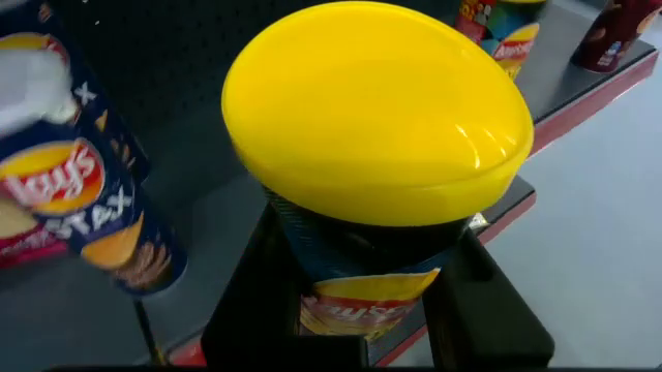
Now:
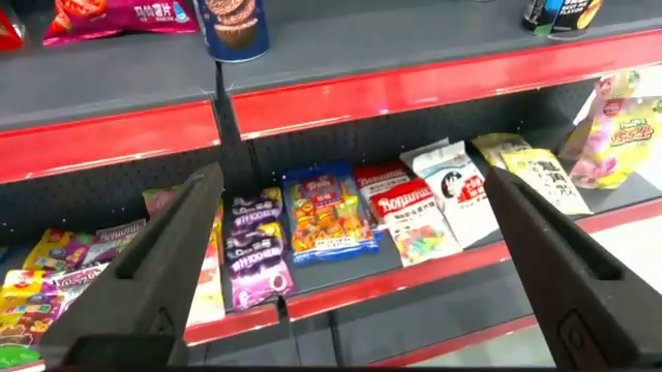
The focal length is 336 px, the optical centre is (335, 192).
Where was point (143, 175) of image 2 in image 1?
hidden
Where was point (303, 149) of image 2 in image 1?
hidden
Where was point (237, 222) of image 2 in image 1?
hidden
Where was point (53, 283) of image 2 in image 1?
out of view
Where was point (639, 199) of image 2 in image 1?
[518, 200]
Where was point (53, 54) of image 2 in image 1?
out of view
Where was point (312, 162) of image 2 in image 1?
hidden
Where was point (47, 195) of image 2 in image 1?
out of view
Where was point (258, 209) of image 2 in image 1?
hidden
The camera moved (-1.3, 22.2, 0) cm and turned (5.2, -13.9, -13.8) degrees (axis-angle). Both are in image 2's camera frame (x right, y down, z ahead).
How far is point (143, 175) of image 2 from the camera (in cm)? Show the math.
Same point in image 1: hidden, so can't triangulate
Depth by eye: about 66.6 cm
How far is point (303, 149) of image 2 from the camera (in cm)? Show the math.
Same point in image 1: hidden, so can't triangulate
Depth by eye: about 73.1 cm
